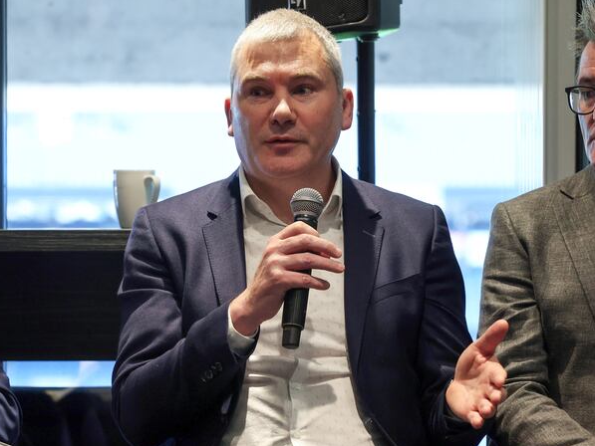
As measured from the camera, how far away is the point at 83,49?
27.7ft

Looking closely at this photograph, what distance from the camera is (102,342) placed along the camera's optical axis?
251 inches

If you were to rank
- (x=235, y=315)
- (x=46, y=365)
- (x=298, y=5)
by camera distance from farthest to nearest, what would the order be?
(x=46, y=365) → (x=298, y=5) → (x=235, y=315)

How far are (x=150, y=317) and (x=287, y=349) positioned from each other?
0.28m

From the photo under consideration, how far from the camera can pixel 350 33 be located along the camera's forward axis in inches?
218

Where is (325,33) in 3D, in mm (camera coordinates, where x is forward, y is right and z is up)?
(4208, 59, 401)

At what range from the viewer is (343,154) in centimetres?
815

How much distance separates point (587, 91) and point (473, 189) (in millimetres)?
3991

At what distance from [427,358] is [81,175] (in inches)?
176

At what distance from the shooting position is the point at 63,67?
8440mm

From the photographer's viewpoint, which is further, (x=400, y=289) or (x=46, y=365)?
(x=46, y=365)

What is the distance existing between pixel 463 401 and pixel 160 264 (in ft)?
2.68

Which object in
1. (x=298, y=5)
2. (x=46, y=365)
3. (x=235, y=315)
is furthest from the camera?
(x=46, y=365)

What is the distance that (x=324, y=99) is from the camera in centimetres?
411

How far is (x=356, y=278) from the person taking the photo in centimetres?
404

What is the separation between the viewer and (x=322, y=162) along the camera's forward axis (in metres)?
4.20

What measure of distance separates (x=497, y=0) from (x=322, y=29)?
4.14 meters

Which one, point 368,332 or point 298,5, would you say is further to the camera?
point 298,5

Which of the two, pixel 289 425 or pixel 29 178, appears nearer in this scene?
pixel 289 425

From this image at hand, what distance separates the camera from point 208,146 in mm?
8258

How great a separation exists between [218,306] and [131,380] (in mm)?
238

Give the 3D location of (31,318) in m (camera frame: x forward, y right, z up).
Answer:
(6.35, -0.85, -0.30)

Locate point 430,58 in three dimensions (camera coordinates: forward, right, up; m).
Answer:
(8.39, 0.56, 0.69)
